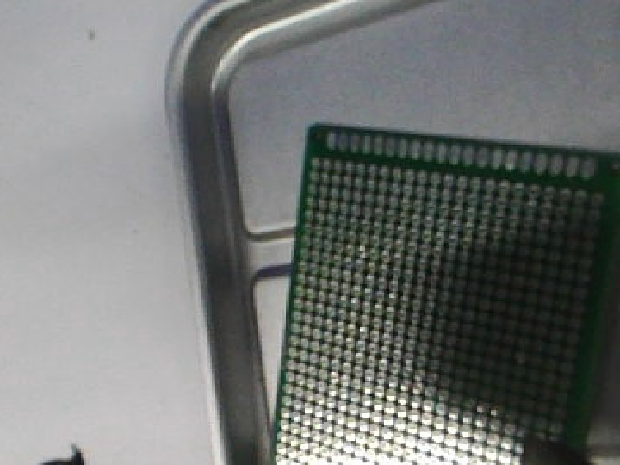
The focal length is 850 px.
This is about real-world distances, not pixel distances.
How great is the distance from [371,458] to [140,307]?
69 mm

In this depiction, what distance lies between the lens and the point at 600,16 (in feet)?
0.45

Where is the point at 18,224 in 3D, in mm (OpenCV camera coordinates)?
(-76, -2, 221)

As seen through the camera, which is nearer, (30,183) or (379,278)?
(379,278)

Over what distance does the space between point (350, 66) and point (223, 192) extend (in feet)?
0.12

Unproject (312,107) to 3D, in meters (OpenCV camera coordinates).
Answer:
(0.000, -0.024, 0.167)

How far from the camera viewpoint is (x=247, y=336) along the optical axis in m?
0.18

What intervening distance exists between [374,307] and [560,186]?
0.133 feet

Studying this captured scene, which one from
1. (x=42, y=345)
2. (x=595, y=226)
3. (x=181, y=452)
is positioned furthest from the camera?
(x=42, y=345)

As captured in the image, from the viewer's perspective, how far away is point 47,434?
21.7 cm

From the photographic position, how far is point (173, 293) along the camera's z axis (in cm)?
19.2

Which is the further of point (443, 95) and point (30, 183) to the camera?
point (30, 183)

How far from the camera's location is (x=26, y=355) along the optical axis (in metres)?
0.22

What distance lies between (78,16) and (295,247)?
0.09 metres

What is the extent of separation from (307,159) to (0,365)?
11.4 cm

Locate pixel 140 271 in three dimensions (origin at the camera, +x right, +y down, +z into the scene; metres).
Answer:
(-0.040, 0.009, 0.197)

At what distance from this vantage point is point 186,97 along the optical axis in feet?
0.58

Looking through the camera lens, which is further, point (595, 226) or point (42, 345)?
point (42, 345)

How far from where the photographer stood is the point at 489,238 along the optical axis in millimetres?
147

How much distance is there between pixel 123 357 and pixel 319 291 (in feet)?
0.20

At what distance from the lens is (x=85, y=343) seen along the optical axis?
0.21 m

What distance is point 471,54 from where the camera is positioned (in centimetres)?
15.0

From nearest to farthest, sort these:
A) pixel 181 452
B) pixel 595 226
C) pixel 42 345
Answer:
pixel 595 226
pixel 181 452
pixel 42 345
